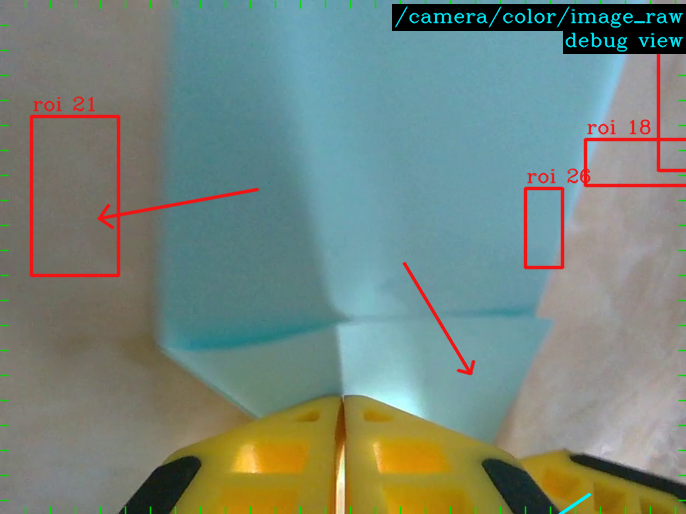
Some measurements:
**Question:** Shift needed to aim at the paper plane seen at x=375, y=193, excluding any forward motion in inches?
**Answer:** Move the gripper 0.3 inches to the right and 1.9 inches up.

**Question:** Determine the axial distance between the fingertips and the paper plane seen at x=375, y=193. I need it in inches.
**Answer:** Something like 0.3 inches.

